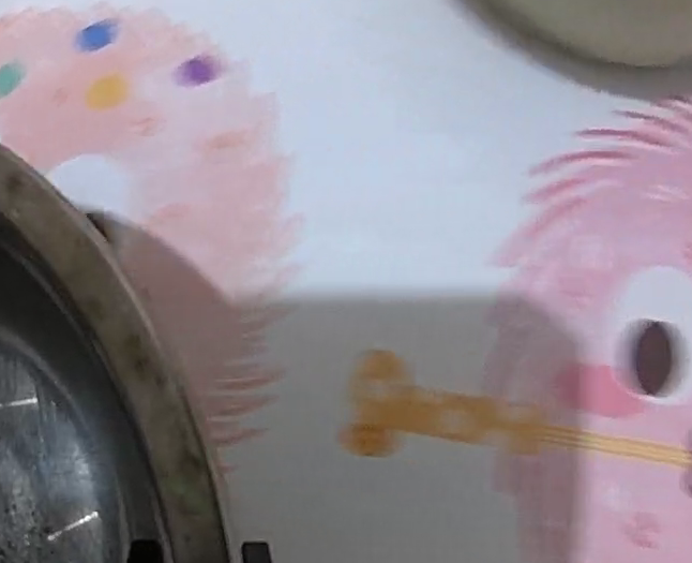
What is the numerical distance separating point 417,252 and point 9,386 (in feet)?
0.315

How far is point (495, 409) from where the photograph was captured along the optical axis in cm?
13.9

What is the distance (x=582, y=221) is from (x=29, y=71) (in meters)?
0.153

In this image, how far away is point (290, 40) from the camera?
16.2cm

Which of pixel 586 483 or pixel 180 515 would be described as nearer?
pixel 180 515

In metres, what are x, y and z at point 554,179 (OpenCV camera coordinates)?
(0.049, -0.025, 0.148)

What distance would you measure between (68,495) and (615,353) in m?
0.125

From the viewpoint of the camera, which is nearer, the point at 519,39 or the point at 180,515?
the point at 180,515

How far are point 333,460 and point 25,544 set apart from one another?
0.242 feet

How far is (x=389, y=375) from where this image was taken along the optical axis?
0.470 feet

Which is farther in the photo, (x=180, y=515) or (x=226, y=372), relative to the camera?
(x=226, y=372)

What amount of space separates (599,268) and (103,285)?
10.7 centimetres

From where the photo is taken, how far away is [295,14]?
0.537ft

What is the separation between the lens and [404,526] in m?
0.137

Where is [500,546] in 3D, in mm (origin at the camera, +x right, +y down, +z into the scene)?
(36, 56, 134)

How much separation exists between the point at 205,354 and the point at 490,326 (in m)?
0.065

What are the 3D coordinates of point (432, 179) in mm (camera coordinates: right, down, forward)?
(20, -24, 151)

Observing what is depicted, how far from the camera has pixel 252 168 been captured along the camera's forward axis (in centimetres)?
15.6

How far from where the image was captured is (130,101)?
16.4cm

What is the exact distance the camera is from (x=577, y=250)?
5.70 inches

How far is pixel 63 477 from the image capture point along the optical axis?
128mm
